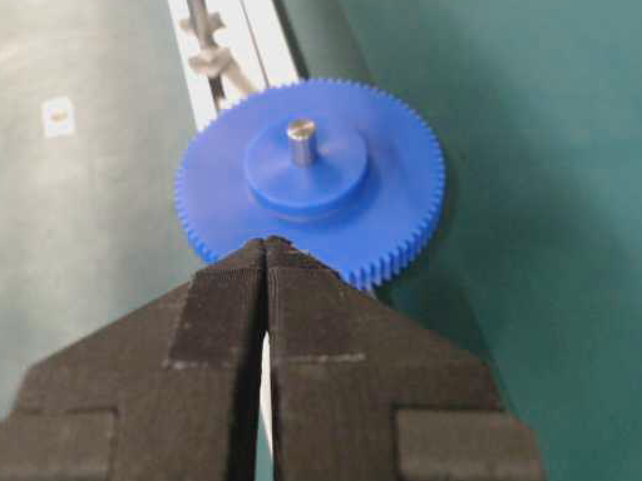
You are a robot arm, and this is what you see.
The spot at pixel x=124, y=63 appears at a camera distance of 49 centimeters.
Looking at the spot at pixel x=395, y=44 and the spot at pixel x=582, y=256, the one further back is the spot at pixel x=395, y=44.
The camera is separated from the spot at pixel x=553, y=336 by 36 centimeters.
Of the spot at pixel x=474, y=333 and the spot at pixel x=479, y=144, the more distant from the viewpoint is the spot at pixel x=479, y=144.
The 3D distance between the spot at pixel x=553, y=336 and the spot at pixel x=124, y=63 comes to 29 centimeters.
The distance between the camera and the spot at pixel x=628, y=211 comes out to 39 centimeters.
